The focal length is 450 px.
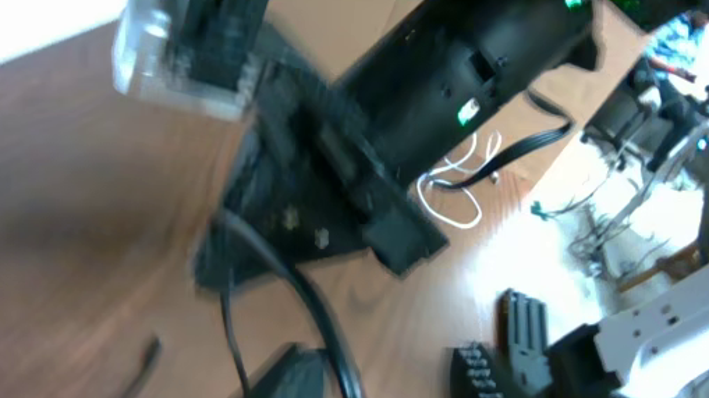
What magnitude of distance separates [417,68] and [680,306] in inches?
11.67

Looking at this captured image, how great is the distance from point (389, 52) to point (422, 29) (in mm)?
16

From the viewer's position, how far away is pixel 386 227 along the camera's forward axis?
172 mm

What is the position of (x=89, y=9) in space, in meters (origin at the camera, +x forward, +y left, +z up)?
(0.728, 0.406, 0.293)

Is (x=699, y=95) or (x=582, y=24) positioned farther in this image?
(x=699, y=95)

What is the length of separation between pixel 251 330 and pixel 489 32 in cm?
38.5

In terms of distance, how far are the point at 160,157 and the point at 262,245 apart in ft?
1.489

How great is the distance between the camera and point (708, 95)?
188.8cm

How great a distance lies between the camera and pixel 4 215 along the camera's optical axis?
463 millimetres

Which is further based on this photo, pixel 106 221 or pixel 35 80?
pixel 35 80

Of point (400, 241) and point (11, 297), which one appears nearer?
point (400, 241)

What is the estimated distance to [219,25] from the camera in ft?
0.470

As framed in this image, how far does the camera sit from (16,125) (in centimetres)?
54.9

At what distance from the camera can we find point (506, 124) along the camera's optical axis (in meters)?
0.846

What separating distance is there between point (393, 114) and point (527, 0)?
0.066 metres

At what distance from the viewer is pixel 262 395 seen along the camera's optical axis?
0.069 m

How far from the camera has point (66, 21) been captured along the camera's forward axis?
69.5 centimetres

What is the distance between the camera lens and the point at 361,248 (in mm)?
202

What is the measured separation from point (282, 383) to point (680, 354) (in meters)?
0.362

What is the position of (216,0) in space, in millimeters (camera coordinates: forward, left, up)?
(144, 42, 61)

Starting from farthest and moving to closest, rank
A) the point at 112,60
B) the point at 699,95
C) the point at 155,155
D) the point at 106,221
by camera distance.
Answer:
1. the point at 699,95
2. the point at 112,60
3. the point at 155,155
4. the point at 106,221

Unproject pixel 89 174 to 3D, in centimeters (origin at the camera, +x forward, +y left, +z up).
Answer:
(53.4, 29.9, 2.7)

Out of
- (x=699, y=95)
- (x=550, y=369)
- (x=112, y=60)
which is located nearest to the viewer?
(x=550, y=369)
